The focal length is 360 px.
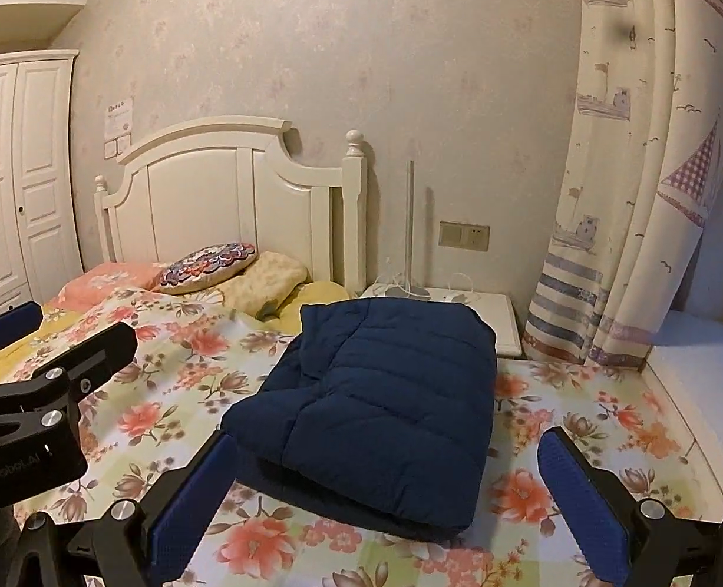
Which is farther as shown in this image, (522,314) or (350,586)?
(522,314)

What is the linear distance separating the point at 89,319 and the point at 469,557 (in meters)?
0.814

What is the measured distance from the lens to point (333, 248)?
135.7 centimetres

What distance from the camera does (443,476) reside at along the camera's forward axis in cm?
26.3

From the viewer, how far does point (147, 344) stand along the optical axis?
0.569m

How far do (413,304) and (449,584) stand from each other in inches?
14.01

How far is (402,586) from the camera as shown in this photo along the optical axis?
0.784ft

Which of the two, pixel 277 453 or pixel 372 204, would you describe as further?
pixel 372 204

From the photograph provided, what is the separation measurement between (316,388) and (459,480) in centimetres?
16.8

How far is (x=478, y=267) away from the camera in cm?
124.6

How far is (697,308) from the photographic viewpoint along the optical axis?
58.8cm

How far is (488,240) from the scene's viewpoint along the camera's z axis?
1.206m

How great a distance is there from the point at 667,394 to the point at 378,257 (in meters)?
1.062

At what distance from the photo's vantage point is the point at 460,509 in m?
0.250

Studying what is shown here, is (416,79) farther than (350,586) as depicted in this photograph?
Yes

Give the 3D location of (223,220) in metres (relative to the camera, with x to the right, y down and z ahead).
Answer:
(-0.578, -0.313, 1.424)

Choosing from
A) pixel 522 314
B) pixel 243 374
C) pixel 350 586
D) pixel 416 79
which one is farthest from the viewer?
pixel 522 314

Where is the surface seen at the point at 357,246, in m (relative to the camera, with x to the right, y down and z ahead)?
(-0.013, -0.168, 1.290)

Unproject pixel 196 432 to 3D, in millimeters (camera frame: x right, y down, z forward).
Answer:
(-227, 181, 430)

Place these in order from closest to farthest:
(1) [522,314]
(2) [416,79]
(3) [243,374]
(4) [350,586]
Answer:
(4) [350,586] → (3) [243,374] → (2) [416,79] → (1) [522,314]

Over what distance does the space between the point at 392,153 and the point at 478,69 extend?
429 millimetres

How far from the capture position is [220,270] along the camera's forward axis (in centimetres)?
113.6

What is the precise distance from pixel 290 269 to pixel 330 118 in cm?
57.1
